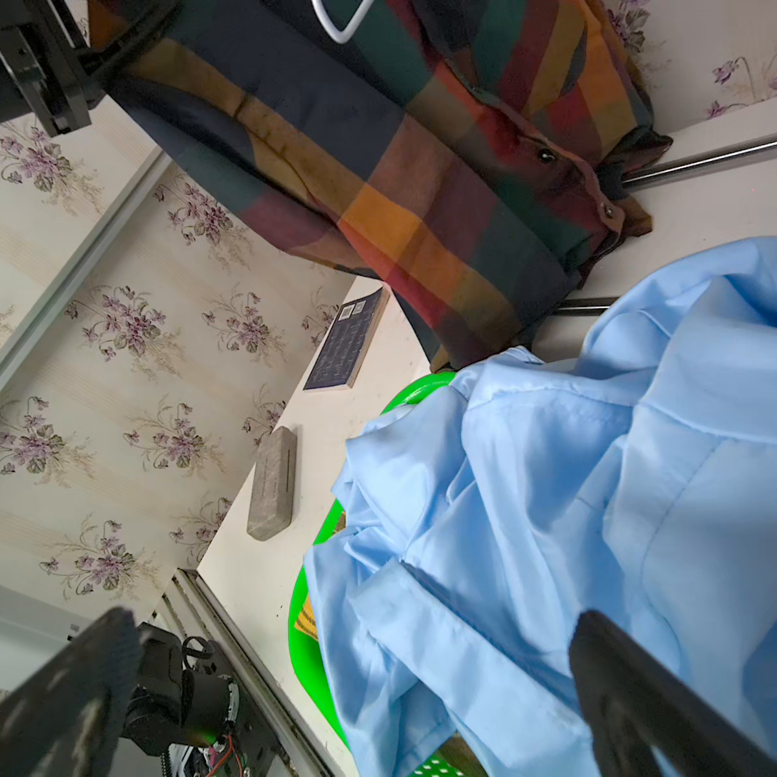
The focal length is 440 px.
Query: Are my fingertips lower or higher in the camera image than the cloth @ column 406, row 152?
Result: The fingertips are lower in the camera image.
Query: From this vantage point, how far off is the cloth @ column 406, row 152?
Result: Around 0.311 m.
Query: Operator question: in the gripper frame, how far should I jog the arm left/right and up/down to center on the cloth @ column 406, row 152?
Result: Move the gripper 0.038 m to the right and 0.088 m up.
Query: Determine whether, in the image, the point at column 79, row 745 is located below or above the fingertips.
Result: The point at column 79, row 745 appears below the fingertips in the image.
